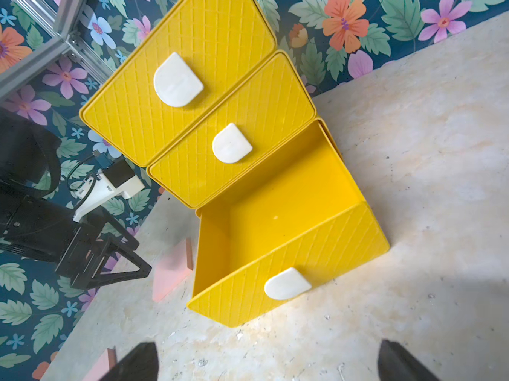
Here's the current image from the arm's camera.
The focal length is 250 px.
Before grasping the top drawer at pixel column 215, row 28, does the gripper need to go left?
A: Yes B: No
A
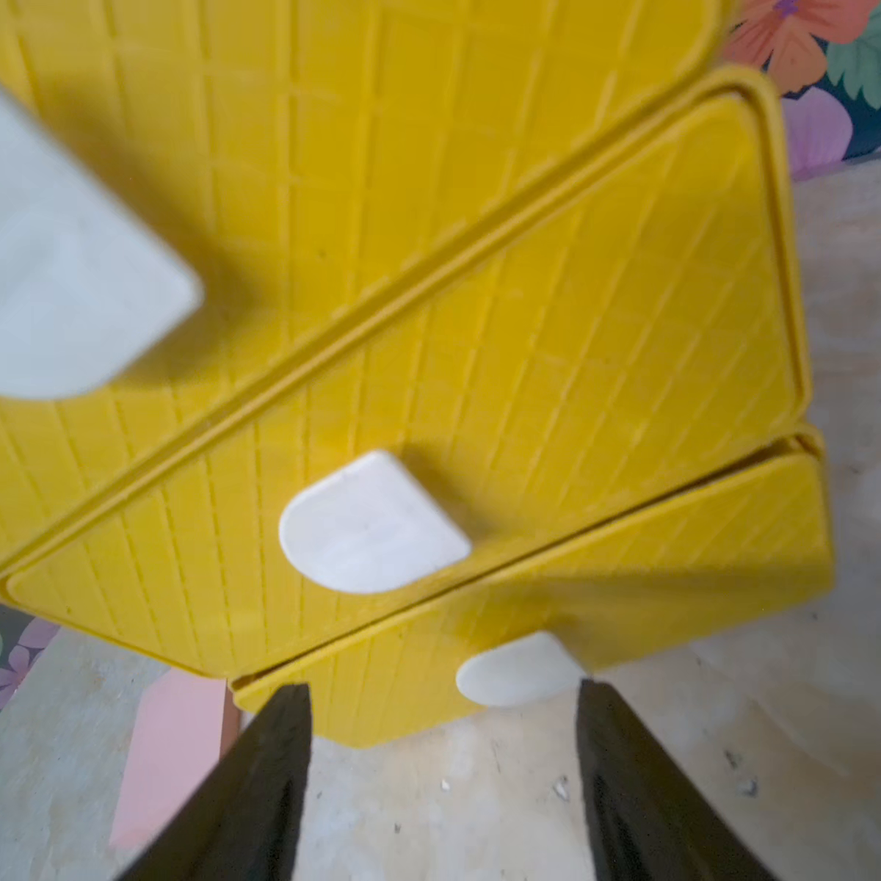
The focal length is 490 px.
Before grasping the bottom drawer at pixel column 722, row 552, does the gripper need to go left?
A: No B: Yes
A
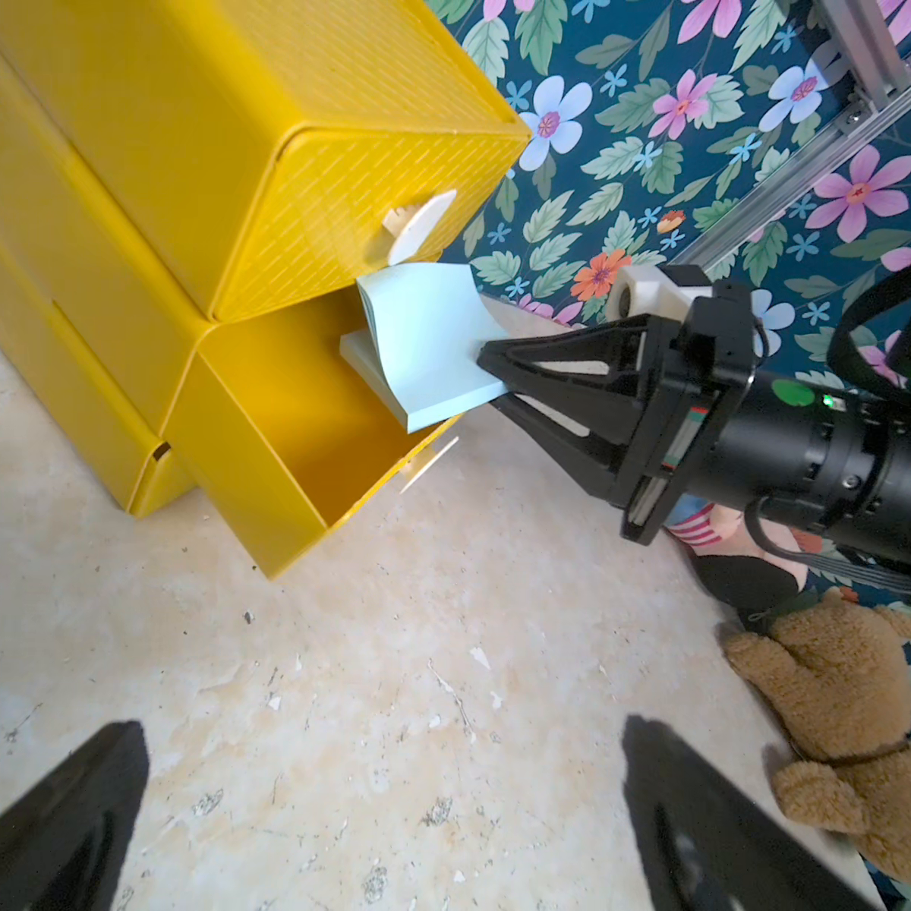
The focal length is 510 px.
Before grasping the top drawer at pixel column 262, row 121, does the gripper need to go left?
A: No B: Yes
B
